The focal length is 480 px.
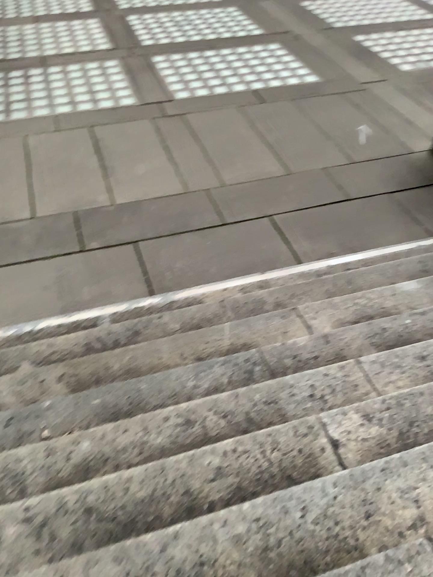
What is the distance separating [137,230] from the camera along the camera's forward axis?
14.5ft

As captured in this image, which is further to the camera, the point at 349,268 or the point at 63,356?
the point at 349,268

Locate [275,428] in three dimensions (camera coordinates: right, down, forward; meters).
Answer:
(0.26, 0.63, 2.05)

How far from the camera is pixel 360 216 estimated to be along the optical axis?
4.64 meters

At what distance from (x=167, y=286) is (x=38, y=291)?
103cm

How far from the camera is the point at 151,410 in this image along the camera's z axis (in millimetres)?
2324

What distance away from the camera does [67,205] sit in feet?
15.3

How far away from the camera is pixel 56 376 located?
275 centimetres

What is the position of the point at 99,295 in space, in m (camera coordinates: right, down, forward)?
(-0.93, 0.10, 3.80)

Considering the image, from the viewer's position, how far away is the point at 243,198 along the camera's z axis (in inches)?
192

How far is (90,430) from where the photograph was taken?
85.4 inches

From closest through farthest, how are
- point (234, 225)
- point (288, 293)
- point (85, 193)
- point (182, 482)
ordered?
point (182, 482) < point (288, 293) < point (234, 225) < point (85, 193)

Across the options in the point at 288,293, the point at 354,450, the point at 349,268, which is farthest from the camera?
the point at 349,268

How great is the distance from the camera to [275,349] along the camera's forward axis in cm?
278

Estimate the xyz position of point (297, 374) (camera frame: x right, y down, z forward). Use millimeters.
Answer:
(426, 477, 2477)

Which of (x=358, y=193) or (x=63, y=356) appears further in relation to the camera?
(x=358, y=193)

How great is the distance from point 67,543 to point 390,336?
6.58 ft

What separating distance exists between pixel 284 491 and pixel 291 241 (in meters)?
2.88

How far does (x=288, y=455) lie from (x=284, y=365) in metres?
0.75

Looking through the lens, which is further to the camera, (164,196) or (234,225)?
(164,196)

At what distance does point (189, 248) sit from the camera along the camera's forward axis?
13.9 feet

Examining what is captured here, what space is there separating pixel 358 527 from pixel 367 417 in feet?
1.84

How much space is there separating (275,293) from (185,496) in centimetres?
191
